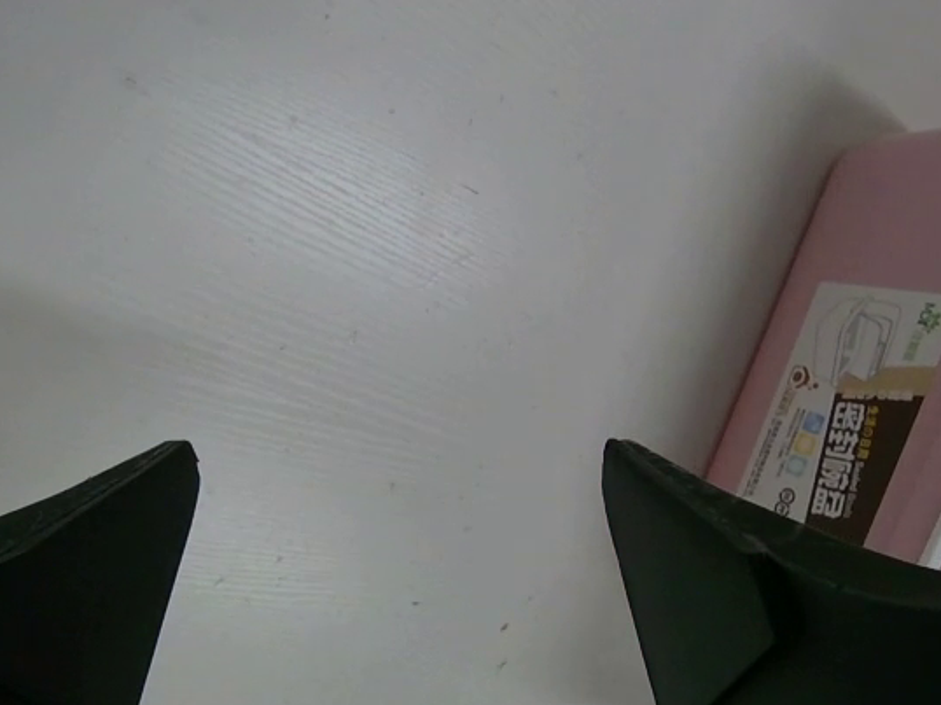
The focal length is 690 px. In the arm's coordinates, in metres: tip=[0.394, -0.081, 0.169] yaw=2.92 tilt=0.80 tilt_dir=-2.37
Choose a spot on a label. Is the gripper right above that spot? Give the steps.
Label: pixel (868, 349)
Going straight down, the gripper lands at: (223, 341)
Error right in the image ~ 0.339 m
Error up in the image ~ -0.024 m
Image right, in the arm's axes = (cos(yaw), sin(yaw)) = (cos(2.92), sin(2.92)) = (-0.976, 0.220)
Image up, in the arm's axes = (-sin(yaw), cos(yaw)) = (-0.220, -0.976)
Move = error right * image right + error up * image up = 0.339 * (-0.976, 0.220) + (-0.024) * (-0.220, -0.976) = (-0.326, 0.098) m
Target = tip + move = (0.394, -0.081) + (-0.326, 0.098) = (0.068, 0.017) m
Length of the move = sqrt((-0.326)**2 + 0.098**2) = 0.340 m
Lined up (within 0.02 m)? 0.340 >= 0.02, so no
